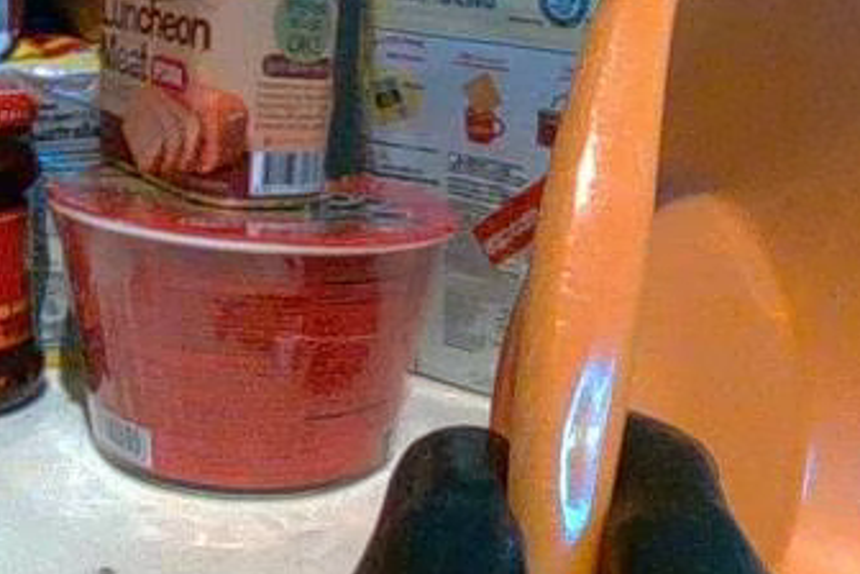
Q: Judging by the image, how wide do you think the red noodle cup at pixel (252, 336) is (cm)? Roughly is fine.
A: Approximately 10 cm.
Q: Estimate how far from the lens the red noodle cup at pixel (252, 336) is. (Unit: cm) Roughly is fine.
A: Estimated at 30 cm.
